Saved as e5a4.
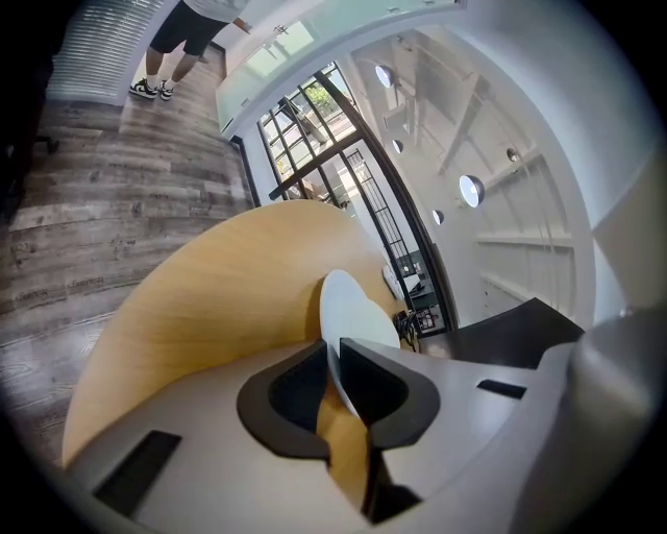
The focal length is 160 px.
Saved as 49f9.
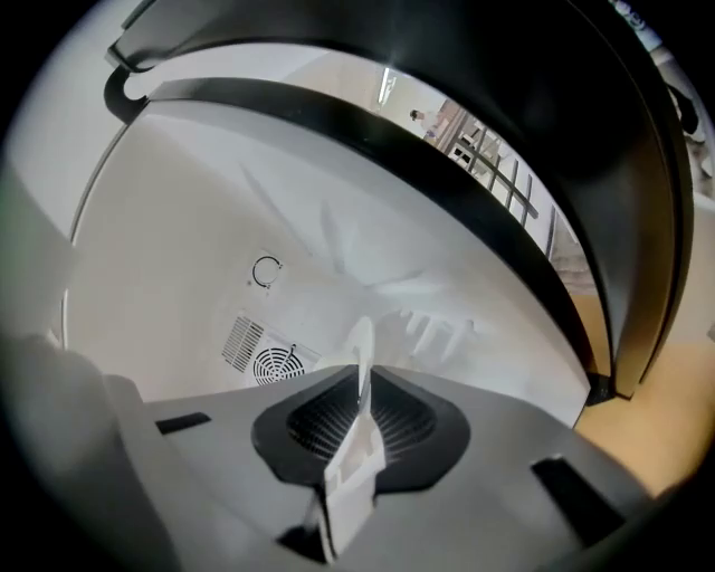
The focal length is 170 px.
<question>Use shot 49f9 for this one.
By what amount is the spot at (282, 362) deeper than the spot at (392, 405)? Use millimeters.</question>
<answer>144 mm</answer>
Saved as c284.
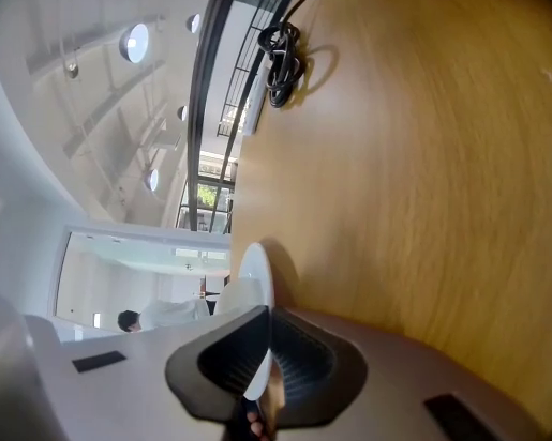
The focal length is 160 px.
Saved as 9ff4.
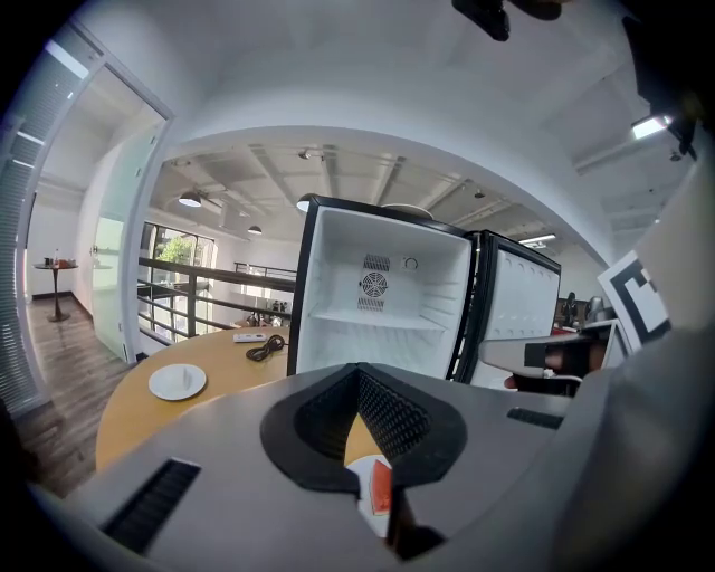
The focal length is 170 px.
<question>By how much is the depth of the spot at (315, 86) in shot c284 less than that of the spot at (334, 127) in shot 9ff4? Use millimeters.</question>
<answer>848 mm</answer>
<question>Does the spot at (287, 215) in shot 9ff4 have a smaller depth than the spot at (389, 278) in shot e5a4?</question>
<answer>no</answer>
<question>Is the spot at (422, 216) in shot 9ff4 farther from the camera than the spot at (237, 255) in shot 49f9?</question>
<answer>yes</answer>
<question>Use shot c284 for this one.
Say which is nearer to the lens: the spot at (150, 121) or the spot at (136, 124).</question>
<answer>the spot at (136, 124)</answer>
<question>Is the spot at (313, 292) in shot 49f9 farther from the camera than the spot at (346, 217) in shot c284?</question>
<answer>yes</answer>
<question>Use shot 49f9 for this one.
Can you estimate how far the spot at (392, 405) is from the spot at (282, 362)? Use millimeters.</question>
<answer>202 mm</answer>
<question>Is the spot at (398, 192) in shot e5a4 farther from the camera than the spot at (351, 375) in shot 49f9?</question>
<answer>yes</answer>
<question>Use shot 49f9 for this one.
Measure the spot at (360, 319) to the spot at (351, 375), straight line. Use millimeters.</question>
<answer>147 mm</answer>
